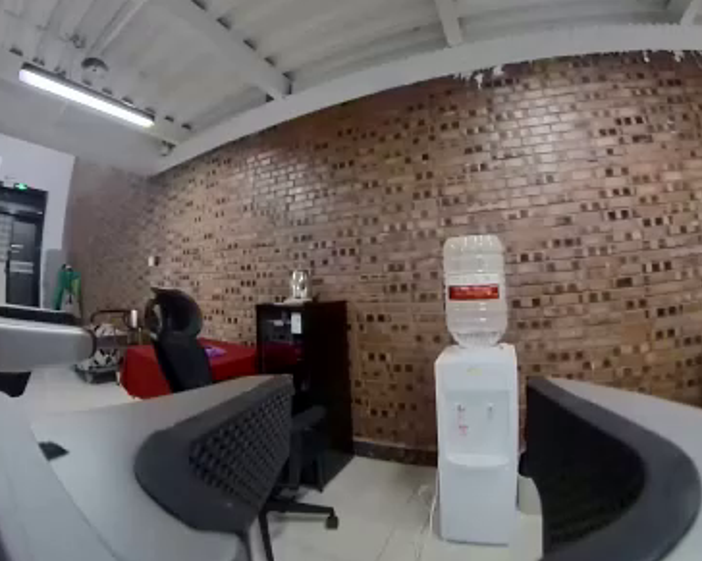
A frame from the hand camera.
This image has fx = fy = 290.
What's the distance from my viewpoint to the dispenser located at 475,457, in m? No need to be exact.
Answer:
Maybe 0.98 metres.
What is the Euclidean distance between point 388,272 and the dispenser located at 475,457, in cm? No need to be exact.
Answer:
Around 106 centimetres, point to point.
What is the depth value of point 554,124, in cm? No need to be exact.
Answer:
121 centimetres, roughly.
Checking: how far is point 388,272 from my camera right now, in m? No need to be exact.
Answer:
Maybe 1.72 metres.
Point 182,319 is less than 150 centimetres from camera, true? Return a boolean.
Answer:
True
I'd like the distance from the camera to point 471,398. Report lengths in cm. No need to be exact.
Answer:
97 centimetres or so.
